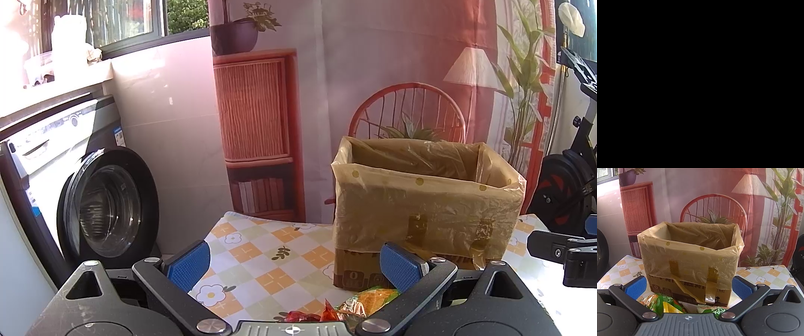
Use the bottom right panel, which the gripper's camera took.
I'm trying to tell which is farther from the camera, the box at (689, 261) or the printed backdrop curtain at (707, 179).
the printed backdrop curtain

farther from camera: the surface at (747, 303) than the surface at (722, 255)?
no

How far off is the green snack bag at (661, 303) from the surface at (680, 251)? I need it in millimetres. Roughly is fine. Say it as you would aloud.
one hundred forty-seven millimetres

